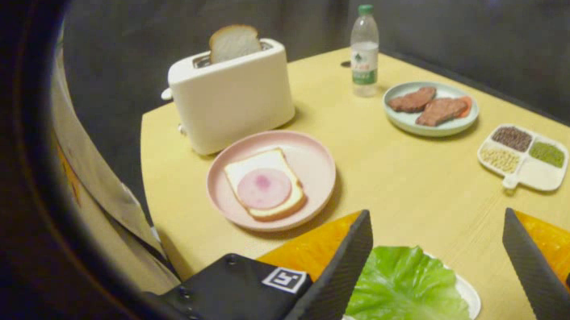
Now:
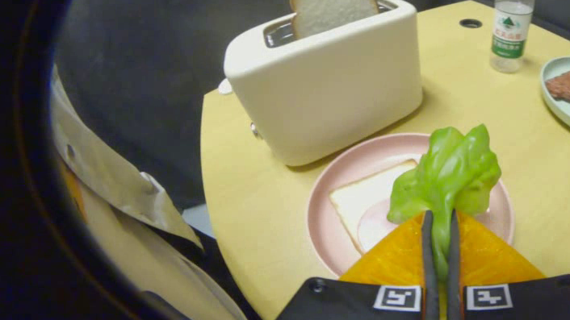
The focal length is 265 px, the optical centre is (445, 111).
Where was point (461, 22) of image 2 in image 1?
[341, 63]
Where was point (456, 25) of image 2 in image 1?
[337, 66]
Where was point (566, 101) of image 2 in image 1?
[405, 112]
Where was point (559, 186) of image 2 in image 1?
[383, 168]
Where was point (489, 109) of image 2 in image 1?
[343, 121]
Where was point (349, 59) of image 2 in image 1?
[241, 79]
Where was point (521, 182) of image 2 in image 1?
[354, 166]
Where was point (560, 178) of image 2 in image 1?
[386, 163]
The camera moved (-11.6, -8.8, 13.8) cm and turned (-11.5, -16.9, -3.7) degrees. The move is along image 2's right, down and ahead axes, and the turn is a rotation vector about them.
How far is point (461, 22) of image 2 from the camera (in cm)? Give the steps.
Same point in image 1: (341, 63)
Lens distortion: too large to triangulate
Depth by eye ≈ 64.5 cm
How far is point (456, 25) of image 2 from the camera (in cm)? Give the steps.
Same point in image 1: (337, 66)
Lens distortion: too large to triangulate
Depth by eye ≈ 62.9 cm
